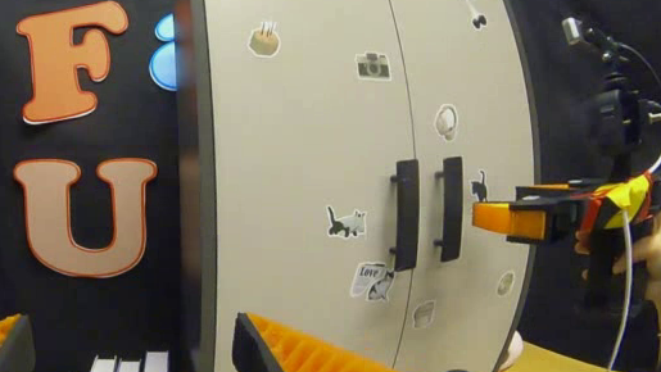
* **depth of point 41,112:** 73 cm
* **camera range to point 189,31:** 44 cm
* **camera proximity point 46,145 vs point 420,296:** point 420,296
* **point 199,4 depth:** 41 cm
